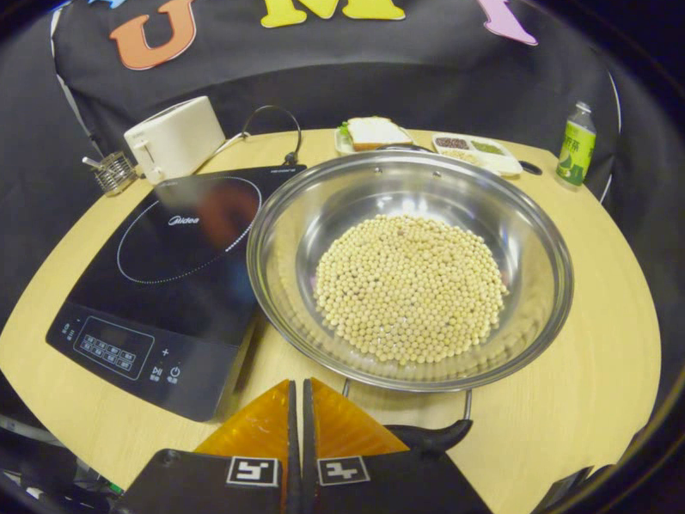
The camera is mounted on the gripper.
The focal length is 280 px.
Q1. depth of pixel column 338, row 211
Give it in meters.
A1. 0.298 meters

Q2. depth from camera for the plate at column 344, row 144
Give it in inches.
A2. 19.3 inches

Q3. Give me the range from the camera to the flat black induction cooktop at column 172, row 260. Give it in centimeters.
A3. 24.8 centimeters

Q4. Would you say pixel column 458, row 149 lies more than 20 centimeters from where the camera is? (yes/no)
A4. Yes

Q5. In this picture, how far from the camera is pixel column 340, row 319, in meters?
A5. 0.229 meters

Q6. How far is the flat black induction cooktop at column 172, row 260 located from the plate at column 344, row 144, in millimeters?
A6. 389 millimeters

